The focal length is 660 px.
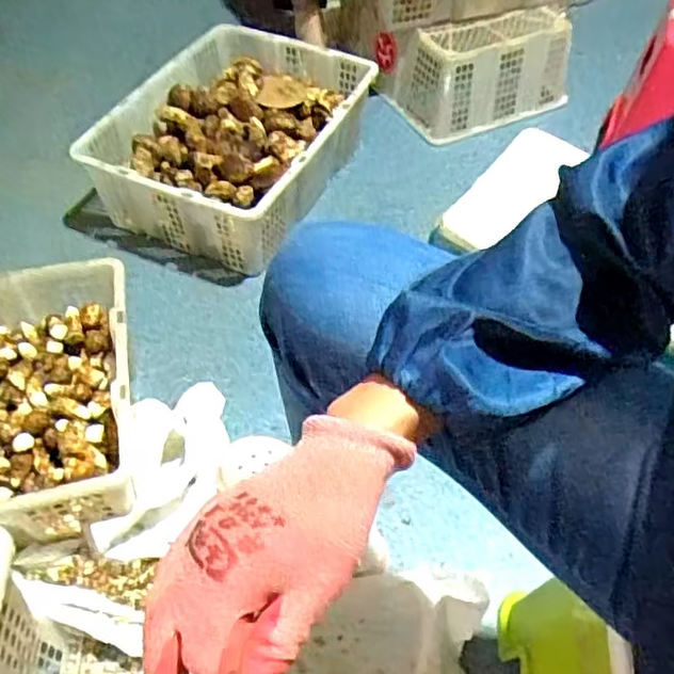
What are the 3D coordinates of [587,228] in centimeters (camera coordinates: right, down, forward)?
(13.2, -5.7, 35.1)

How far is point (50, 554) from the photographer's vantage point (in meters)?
0.771

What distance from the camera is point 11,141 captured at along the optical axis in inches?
47.90

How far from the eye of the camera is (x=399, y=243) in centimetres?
43.2

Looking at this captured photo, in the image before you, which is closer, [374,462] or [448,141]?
[374,462]

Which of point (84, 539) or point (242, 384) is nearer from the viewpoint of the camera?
point (84, 539)

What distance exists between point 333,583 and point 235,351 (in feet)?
2.383

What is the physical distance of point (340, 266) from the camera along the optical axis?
417mm

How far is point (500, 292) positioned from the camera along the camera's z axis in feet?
1.167

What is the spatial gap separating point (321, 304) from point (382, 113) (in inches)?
38.93

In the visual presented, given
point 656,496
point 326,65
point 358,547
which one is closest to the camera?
point 358,547

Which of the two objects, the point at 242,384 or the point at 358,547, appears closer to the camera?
the point at 358,547

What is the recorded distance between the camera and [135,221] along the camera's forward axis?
110.0 cm

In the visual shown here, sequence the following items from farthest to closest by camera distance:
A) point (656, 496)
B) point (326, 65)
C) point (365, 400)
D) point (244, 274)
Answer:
point (326, 65), point (244, 274), point (656, 496), point (365, 400)

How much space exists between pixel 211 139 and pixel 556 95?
715 mm

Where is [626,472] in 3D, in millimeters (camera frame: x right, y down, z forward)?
(173, 81, 398)

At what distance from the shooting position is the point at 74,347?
90.1cm

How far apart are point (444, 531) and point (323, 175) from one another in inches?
25.43

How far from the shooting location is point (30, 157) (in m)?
1.235

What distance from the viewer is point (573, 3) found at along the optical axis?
1.605m

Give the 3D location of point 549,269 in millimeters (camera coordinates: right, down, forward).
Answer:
(114, -36, 356)

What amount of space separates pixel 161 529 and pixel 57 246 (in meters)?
0.553

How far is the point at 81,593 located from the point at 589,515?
59.0 centimetres
